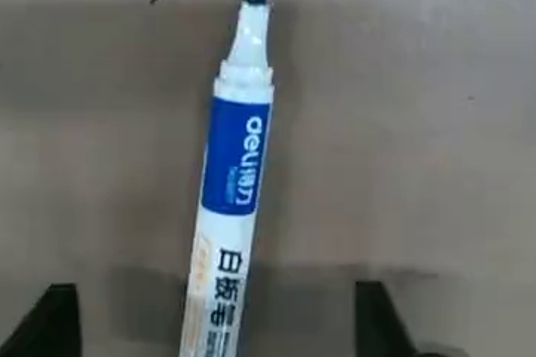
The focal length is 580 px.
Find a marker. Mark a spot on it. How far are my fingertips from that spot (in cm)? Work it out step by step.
Where the fingertips would meet: at (221, 295), depth ≈ 15.6 cm
Marker: at (236, 149), depth ≈ 13.8 cm
Ahead = object depth - fingertip depth = 13.8 - 15.6 = -1.8 cm
Right of the fingertips ≈ 0.5 cm
Down from the fingertips ≈ -4.1 cm
Total distance = sqrt(ahead^2 + right^2 + down^2) = sqrt((-1.8)^2 + 0.5^2 + (-4.1)^2) = 4.5 cm
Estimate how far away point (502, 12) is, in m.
0.14
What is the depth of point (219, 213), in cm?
14.1
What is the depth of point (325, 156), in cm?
15.1
